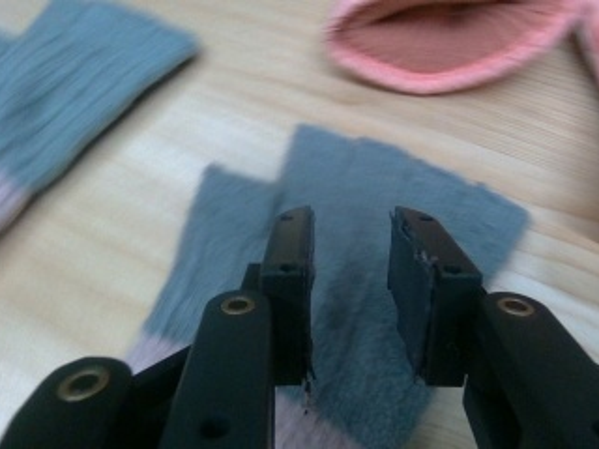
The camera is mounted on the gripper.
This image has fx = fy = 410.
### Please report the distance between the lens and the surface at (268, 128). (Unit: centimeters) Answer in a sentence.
Relative to the camera, the surface at (268, 128) sits at a depth of 17.9 cm.

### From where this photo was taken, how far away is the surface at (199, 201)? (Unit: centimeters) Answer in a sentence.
From the lens, the surface at (199, 201) is about 16.4 cm away.

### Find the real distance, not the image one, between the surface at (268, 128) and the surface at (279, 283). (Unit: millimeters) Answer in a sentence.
Taking depth into account, the surface at (268, 128) and the surface at (279, 283) are 119 mm apart.

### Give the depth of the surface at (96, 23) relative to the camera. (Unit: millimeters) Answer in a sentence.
The estimated depth of the surface at (96, 23) from the camera is 202 mm.

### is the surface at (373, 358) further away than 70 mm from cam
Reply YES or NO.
YES.

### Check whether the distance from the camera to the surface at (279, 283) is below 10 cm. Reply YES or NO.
YES.

